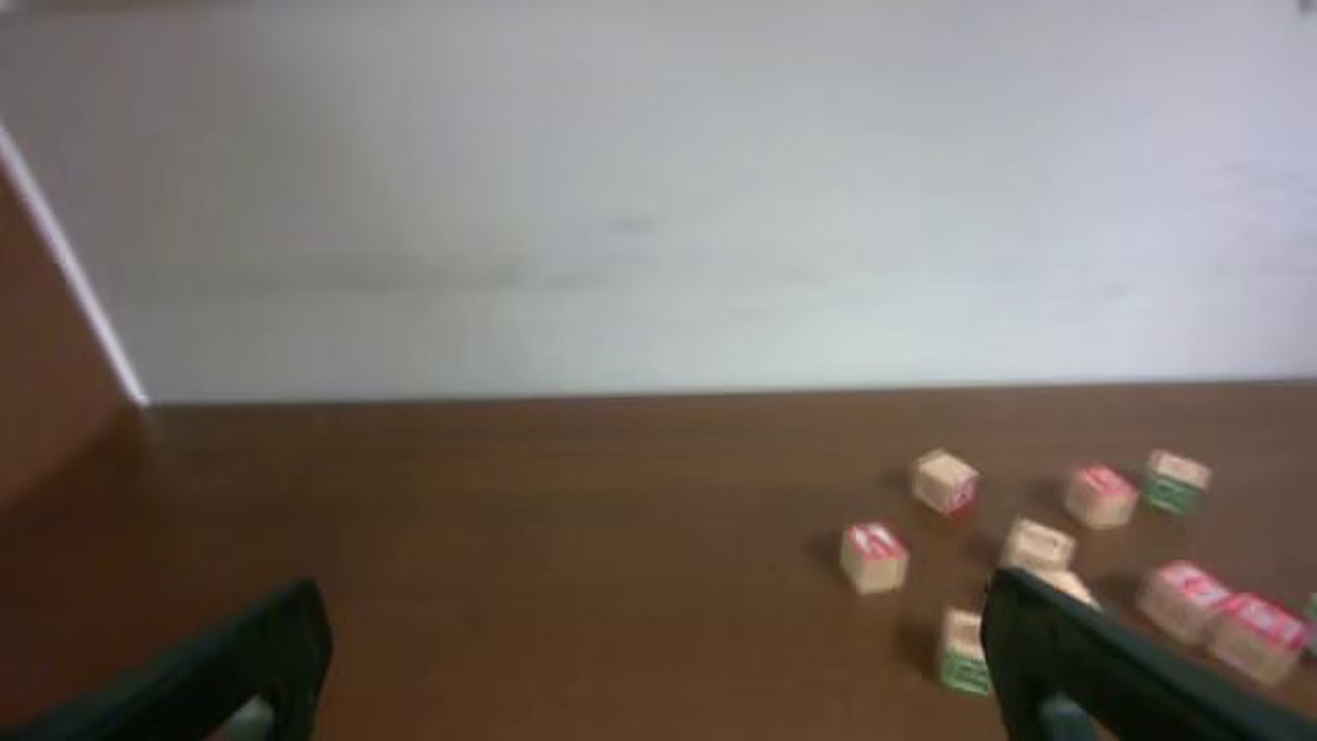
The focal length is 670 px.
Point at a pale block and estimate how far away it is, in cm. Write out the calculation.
Position in the image: (875, 556)
Endpoints: (873, 523), (873, 591)
Size in pixels = 591 - 523 = 68 px
Physical size ~ 4.4 cm
Depth = focal length * physical size / size in pixels = 670 * 4.4 / 68 = 43.4 cm
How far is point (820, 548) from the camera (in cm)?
48.0
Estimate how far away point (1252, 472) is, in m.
0.538
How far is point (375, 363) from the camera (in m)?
0.667
